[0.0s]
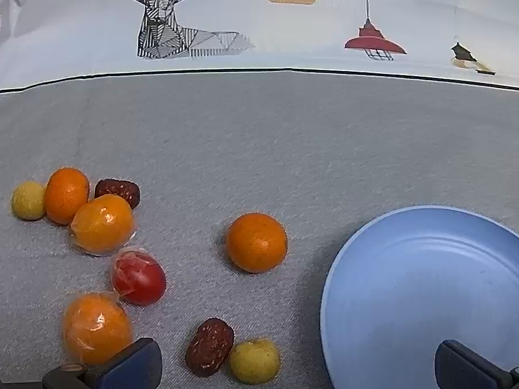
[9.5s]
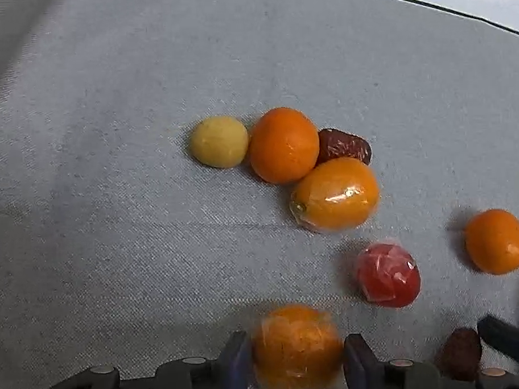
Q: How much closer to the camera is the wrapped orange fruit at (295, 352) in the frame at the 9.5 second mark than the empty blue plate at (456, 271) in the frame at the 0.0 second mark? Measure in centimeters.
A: 14.8 cm.
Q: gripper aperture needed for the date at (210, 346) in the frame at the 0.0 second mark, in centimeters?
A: About 2.3 cm.
